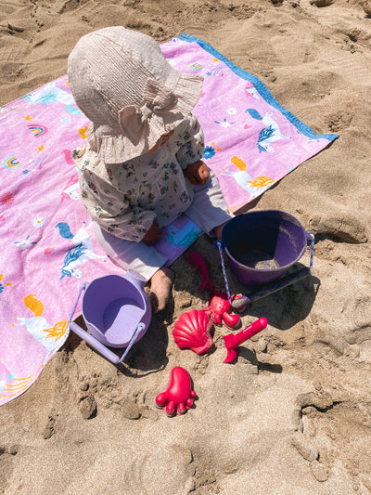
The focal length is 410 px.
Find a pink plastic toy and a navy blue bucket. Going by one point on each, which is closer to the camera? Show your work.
Pink plastic toy: at (177, 393), depth ≈ 76.1 cm
Navy blue bucket: at (262, 245), depth ≈ 94.5 cm
Depths: 76.1 < 94.5
Closer: pink plastic toy
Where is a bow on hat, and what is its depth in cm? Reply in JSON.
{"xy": [148, 112], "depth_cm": 60.9}
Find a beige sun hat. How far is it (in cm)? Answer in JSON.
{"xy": [128, 92], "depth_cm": 59.2}
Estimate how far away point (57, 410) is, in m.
0.781
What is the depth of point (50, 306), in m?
0.930
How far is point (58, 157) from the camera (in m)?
1.164
